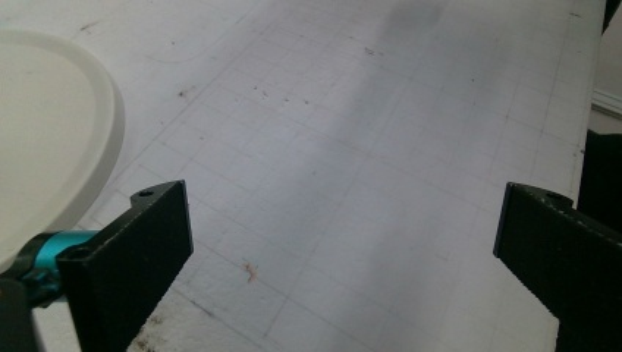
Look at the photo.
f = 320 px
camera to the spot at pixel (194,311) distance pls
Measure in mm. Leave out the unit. 155
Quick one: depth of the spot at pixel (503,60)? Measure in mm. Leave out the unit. 251
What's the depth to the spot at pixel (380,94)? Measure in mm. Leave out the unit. 230
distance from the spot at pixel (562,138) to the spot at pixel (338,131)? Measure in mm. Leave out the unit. 152
